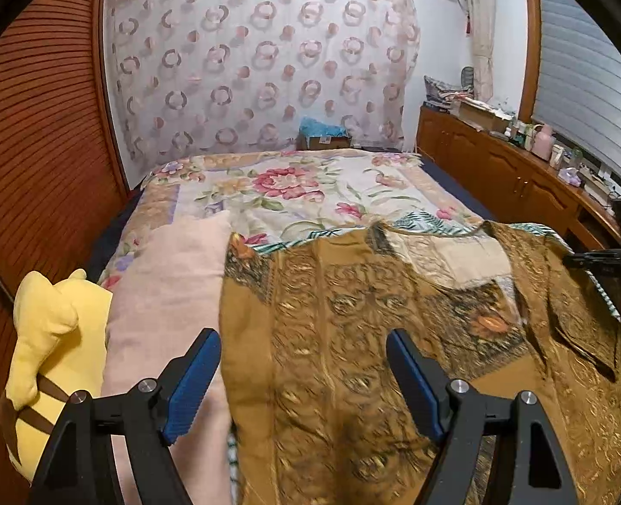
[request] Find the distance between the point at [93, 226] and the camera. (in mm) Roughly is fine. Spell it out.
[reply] six hundred forty-nine millimetres
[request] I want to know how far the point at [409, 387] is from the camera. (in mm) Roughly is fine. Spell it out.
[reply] seventy-five millimetres
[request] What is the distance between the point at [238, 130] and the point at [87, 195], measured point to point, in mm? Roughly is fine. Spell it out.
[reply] one thousand three hundred five millimetres
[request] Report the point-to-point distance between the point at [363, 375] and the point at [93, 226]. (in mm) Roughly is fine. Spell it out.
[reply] nine hundred six millimetres
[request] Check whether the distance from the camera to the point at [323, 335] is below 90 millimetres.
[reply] no
